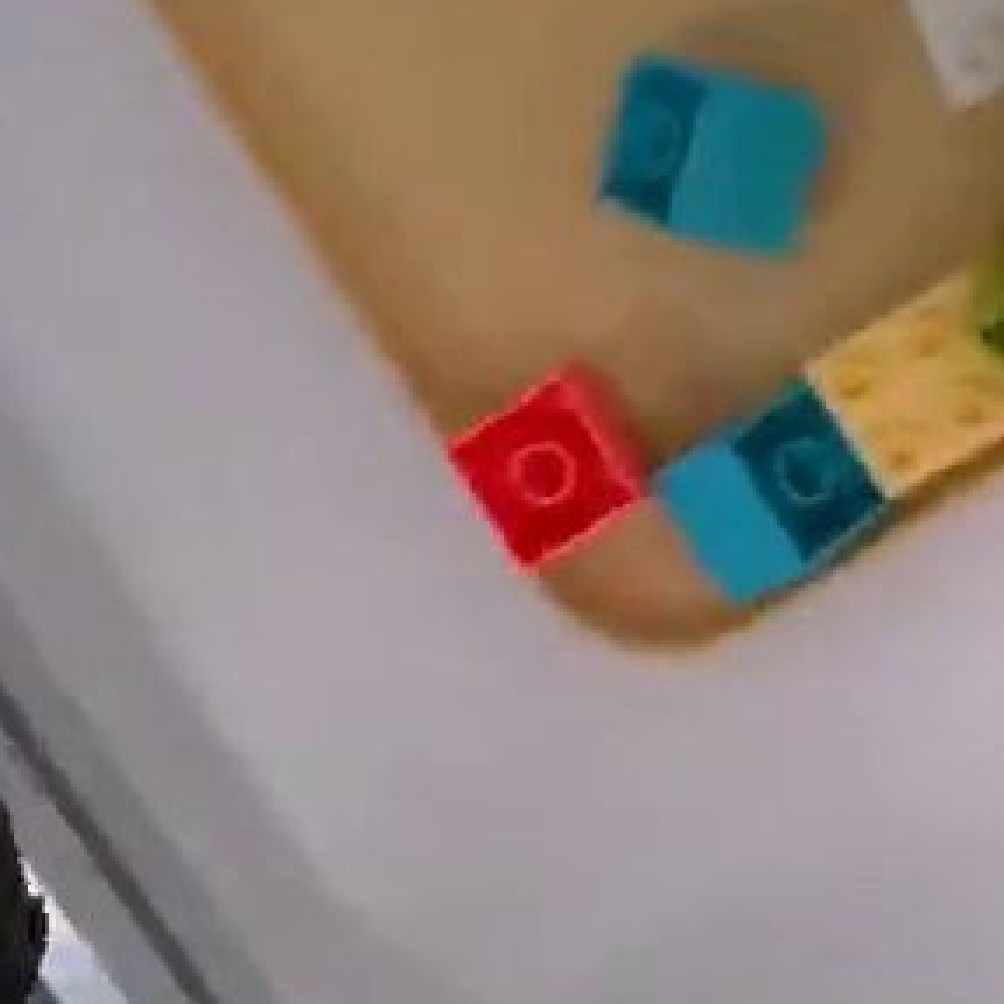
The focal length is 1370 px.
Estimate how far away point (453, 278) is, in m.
0.307
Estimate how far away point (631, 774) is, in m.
0.316
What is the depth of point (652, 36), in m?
0.291
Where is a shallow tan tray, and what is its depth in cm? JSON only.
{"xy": [421, 110], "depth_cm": 30.4}
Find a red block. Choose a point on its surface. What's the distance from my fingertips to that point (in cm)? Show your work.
Where the fingertips would meet: at (694, 862), depth ≈ 9.5 cm
Red block: at (554, 467), depth ≈ 28.7 cm
Forward = object depth - fingertip depth = 28.7 - 9.5 = 19.2 cm
Right of the fingertips ≈ -2.8 cm
Down from the fingertips ≈ -1.3 cm
Distance = √(forward² + right² + down²) = √(19.2² + (-2.8)² + (-1.3)²) = 19.4 cm
